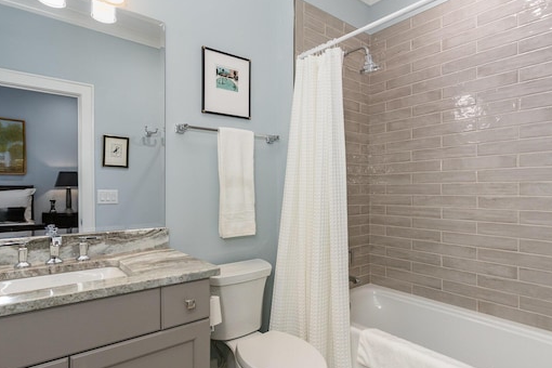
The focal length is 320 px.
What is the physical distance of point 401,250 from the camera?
2.44 m

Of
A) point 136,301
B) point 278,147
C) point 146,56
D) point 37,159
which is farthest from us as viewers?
point 278,147

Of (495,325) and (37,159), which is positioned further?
(495,325)

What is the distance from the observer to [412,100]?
2.38m

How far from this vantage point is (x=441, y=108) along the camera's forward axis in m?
2.22

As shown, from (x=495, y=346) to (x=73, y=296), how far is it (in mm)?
2159

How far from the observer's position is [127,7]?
1.63 metres

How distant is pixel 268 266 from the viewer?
6.17ft

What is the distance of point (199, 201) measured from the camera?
6.12 ft

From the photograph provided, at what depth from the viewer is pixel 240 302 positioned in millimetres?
1714

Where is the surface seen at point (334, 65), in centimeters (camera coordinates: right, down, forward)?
(33, -66, 183)

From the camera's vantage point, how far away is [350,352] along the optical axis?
5.56 ft

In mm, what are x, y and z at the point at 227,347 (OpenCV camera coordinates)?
(-272, 924, 1802)

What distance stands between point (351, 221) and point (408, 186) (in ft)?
1.60

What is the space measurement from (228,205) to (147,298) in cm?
86

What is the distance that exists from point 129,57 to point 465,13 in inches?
81.5

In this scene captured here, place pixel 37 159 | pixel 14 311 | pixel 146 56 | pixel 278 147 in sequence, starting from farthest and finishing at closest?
1. pixel 278 147
2. pixel 146 56
3. pixel 37 159
4. pixel 14 311

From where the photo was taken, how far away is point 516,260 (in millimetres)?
1900

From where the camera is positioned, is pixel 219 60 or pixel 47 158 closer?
pixel 47 158

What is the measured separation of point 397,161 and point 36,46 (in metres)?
2.27

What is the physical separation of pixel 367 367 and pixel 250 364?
62 centimetres

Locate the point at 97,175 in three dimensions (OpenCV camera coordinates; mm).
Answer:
(-860, -38, 1547)

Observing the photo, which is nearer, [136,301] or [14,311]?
[14,311]
